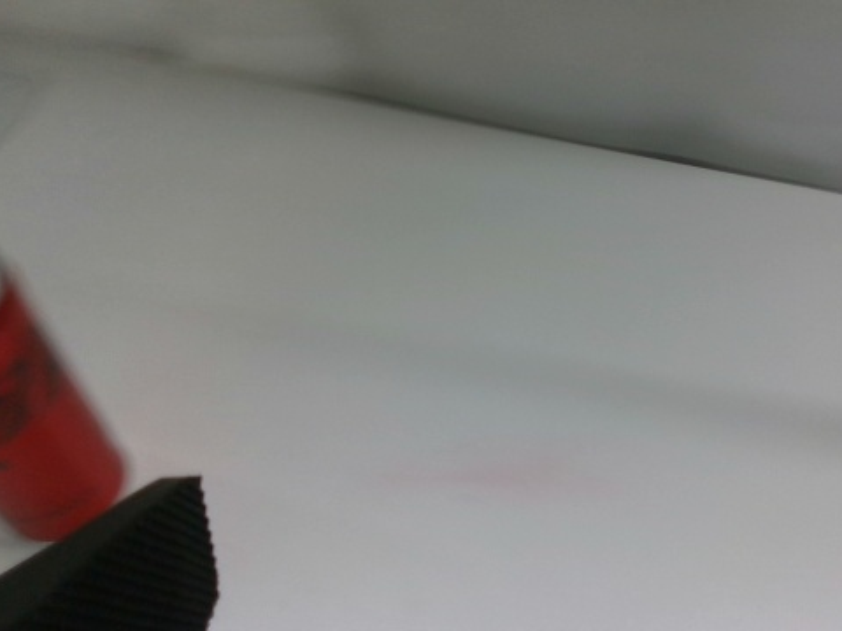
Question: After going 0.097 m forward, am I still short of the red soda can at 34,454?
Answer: Yes.

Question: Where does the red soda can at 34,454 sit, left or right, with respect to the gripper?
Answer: left

